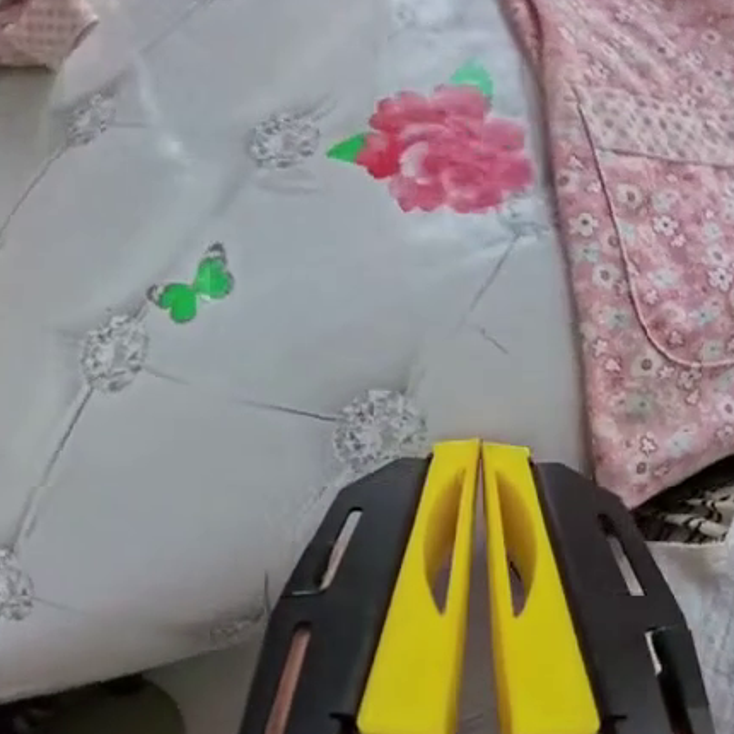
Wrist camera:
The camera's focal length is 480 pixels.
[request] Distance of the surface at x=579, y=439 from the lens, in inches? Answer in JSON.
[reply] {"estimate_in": 6.9}
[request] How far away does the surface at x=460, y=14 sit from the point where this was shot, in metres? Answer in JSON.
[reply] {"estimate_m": 0.224}
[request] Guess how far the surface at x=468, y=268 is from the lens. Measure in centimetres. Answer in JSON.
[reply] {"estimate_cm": 19.1}
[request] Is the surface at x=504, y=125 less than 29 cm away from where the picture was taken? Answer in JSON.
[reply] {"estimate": true}
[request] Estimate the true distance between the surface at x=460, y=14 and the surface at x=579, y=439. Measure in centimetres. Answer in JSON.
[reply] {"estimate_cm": 23.1}
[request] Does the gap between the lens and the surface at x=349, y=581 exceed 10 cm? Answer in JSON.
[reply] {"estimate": false}
